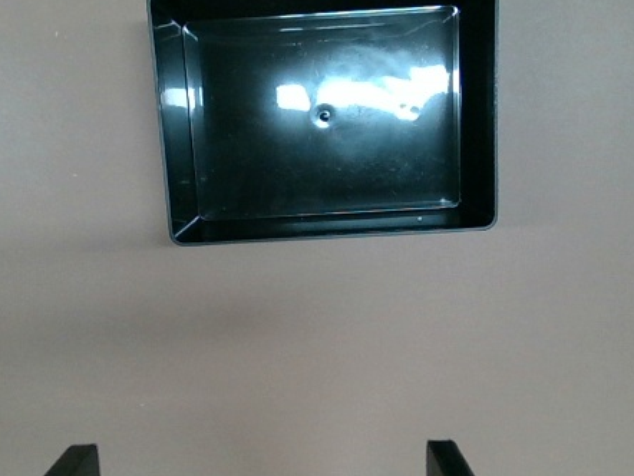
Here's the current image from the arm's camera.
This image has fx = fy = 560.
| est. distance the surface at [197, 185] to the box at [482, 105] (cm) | 32 |
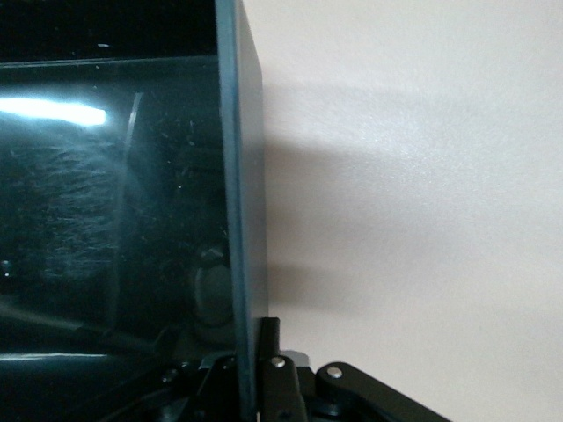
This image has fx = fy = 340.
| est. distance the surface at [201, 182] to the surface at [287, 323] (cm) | 11 |
